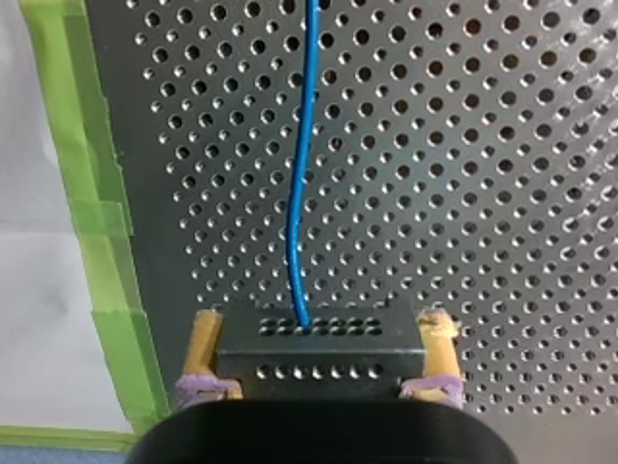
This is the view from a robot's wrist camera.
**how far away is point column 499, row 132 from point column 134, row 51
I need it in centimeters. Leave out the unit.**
21.4

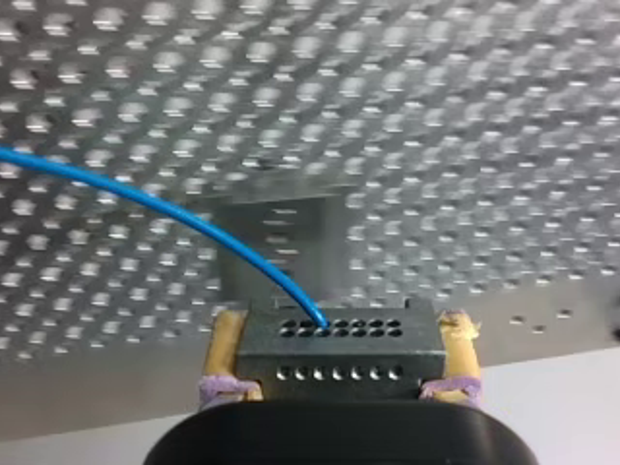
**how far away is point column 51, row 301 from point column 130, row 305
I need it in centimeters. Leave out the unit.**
4.0

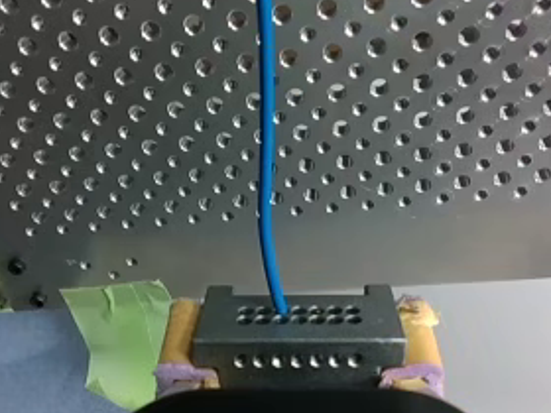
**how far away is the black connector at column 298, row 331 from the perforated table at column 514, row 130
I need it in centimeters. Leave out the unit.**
22.4

